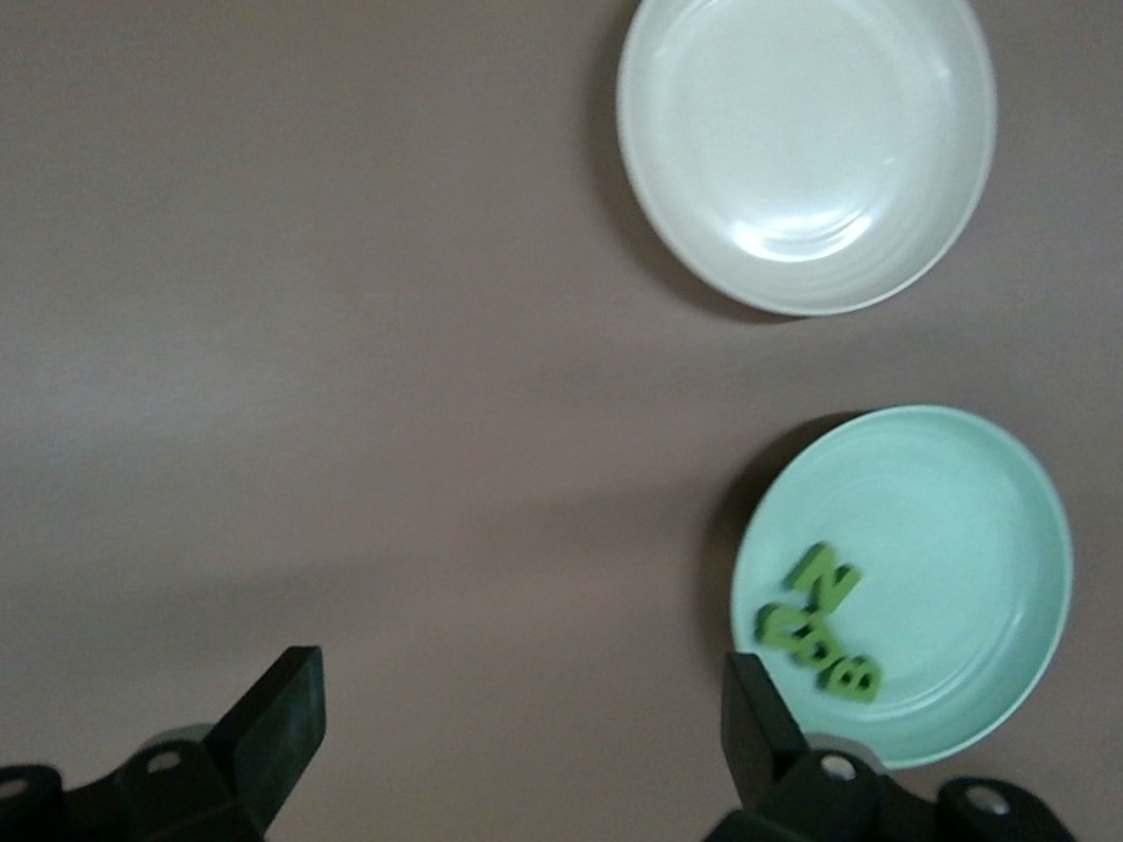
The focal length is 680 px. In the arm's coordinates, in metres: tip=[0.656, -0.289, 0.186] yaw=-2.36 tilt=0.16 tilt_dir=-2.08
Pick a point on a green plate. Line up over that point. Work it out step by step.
Green plate: at (925, 499)
Spot straight below the gripper: (493, 532)
Offset right in the image ≈ 0.245 m
Offset up in the image ≈ 0.008 m
Image right, in the arm's axes = (cos(yaw), sin(yaw)) = (cos(-2.36), sin(-2.36)) = (-0.710, -0.704)
Image up, in the arm's axes = (-sin(yaw), cos(yaw)) = (0.704, -0.710)
Move = offset right × image right + offset up × image up = 0.245 × (-0.710, -0.704) + 0.008 × (0.704, -0.710) = (-0.168, -0.178) m
Target = tip + move = (0.656, -0.289) + (-0.168, -0.178) = (0.488, -0.467) m
Length of the move = √((-0.168)² + (-0.178)²) = 0.245 m
Lined up before the move (within 0.02 m)? 0.245 ≥ 0.02, so no
